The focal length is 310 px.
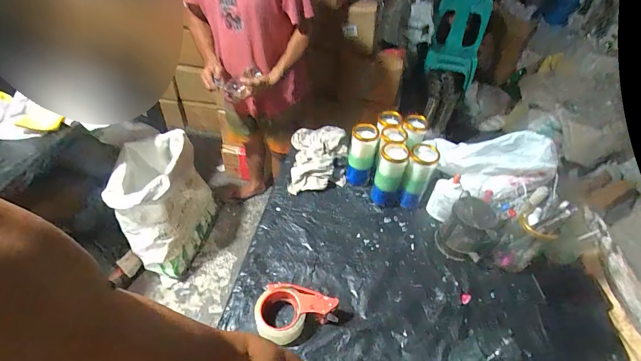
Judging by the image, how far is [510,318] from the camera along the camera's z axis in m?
0.70

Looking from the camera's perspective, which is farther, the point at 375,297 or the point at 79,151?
the point at 79,151

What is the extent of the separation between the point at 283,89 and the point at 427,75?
63.00 inches

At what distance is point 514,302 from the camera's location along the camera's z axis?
725 mm

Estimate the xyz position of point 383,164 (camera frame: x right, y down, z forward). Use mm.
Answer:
(165, -43, 819)

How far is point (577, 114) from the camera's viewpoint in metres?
1.87

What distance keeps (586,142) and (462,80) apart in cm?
100.4

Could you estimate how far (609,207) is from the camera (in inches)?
72.02

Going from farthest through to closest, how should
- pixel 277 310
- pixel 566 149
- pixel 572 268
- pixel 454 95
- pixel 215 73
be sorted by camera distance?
1. pixel 454 95
2. pixel 566 149
3. pixel 215 73
4. pixel 572 268
5. pixel 277 310

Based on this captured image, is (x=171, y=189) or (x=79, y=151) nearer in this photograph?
(x=79, y=151)

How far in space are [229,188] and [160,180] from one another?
830 millimetres

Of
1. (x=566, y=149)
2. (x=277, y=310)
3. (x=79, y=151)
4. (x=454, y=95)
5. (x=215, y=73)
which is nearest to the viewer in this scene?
(x=277, y=310)

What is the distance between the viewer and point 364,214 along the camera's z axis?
885 millimetres

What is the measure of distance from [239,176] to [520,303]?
67.80 inches

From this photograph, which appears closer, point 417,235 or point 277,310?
point 277,310

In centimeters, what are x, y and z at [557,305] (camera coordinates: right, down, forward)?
(55.7, 29.3, 73.2)

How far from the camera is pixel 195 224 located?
157.4 centimetres

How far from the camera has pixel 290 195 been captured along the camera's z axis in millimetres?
910

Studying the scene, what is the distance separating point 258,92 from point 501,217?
3.266 ft

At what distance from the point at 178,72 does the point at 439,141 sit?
195.8 centimetres

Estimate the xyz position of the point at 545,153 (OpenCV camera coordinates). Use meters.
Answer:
(0.583, -0.070, 0.808)

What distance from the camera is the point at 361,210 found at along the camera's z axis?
35.28 inches

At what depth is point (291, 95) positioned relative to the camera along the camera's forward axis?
4.114 feet
